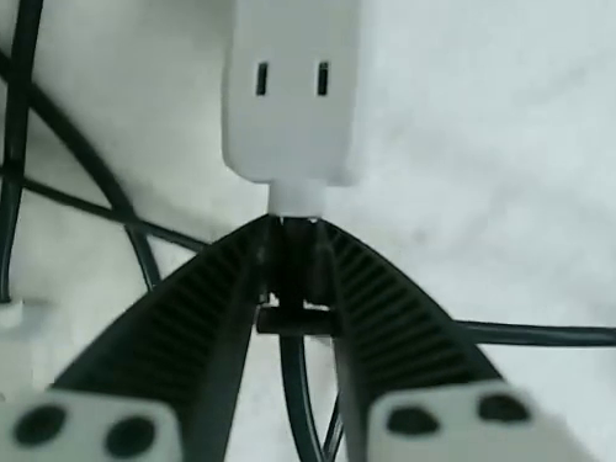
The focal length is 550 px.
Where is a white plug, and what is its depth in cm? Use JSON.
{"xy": [295, 83], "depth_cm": 13.2}
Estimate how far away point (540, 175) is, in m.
0.160
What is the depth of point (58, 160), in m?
0.158
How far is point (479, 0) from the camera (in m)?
0.141
